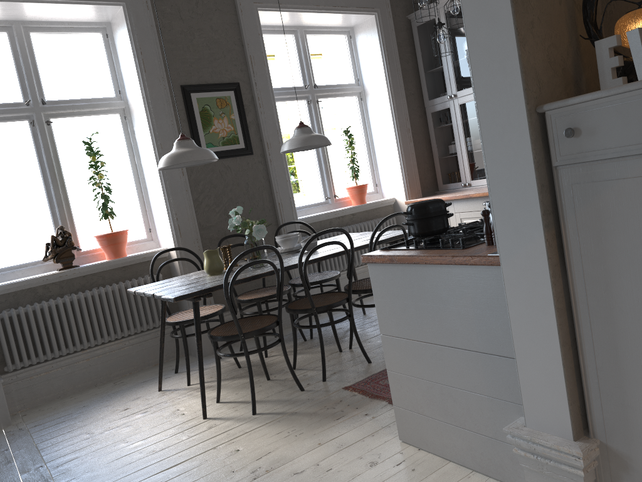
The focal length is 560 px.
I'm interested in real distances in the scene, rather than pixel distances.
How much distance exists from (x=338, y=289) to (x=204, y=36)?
235 centimetres

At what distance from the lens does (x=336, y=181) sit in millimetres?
10182

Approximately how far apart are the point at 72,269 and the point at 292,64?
6.56m

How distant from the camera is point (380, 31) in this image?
5.65 metres

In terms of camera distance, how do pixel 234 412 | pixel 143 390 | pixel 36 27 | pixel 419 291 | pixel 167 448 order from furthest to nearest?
1. pixel 36 27
2. pixel 143 390
3. pixel 234 412
4. pixel 167 448
5. pixel 419 291

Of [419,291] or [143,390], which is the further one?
[143,390]

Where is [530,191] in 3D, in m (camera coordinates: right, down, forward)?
(0.54, -0.15, 1.62)

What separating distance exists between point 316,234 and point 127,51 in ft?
7.60

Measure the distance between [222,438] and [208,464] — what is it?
27cm

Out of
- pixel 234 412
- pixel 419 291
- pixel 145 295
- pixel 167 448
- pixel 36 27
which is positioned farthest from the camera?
pixel 36 27

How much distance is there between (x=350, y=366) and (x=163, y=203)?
1.99m

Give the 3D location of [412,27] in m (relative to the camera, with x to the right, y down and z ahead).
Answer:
(0.71, -2.25, 5.85)

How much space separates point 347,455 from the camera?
244 centimetres

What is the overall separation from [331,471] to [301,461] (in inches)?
7.4

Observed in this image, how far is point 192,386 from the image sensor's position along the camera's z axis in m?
3.75

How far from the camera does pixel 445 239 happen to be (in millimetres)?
2400

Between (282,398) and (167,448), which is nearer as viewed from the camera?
(167,448)

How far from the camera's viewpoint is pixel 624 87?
1376 mm

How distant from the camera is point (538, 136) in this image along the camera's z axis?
1590 mm

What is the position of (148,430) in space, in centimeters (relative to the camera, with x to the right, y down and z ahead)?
(-111, 107, 314)

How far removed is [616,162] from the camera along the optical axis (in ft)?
4.74

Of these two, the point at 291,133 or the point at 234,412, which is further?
the point at 291,133

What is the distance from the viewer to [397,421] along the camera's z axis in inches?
96.8
